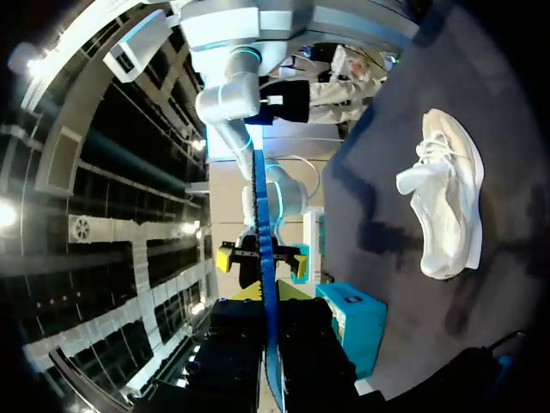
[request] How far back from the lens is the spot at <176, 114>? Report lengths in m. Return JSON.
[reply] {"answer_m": 4.81}
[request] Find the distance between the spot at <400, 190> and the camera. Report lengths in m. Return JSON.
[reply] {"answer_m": 0.21}
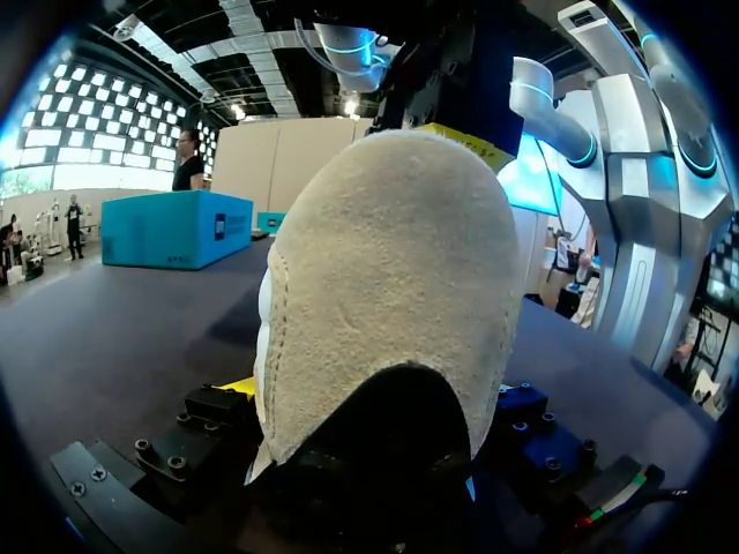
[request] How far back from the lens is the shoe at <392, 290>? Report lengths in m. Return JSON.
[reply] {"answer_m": 0.05}
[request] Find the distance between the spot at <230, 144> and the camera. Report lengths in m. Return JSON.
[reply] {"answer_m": 2.04}
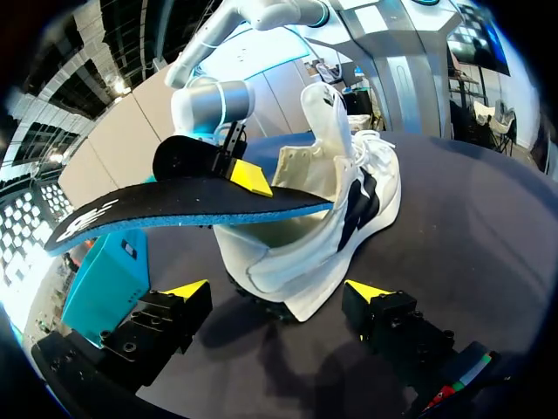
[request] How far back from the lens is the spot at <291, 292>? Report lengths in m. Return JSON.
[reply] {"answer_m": 0.15}
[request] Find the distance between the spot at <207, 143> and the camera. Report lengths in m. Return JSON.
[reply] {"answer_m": 0.20}
